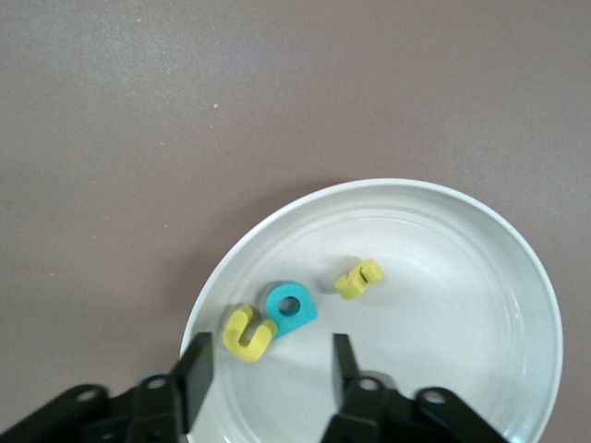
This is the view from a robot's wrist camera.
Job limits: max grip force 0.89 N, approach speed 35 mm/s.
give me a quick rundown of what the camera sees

A white plate on a plain brownish-grey surface holds two yellow pieces and one teal piece, with black gripper fingers reaching in from the bottom.

Tell me the distance from the camera to point x=57, y=284.

18.1 cm

Report the depth value at point x=404, y=101.

19.0 cm

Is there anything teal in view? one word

Yes

What distance separates the beige plate at x=443, y=324 from the camera?

20.6 cm

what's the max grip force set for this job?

The max grip force is 0.89 N.

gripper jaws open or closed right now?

open

how far between the beige plate at x=443, y=324 and point x=62, y=165

22.0 cm

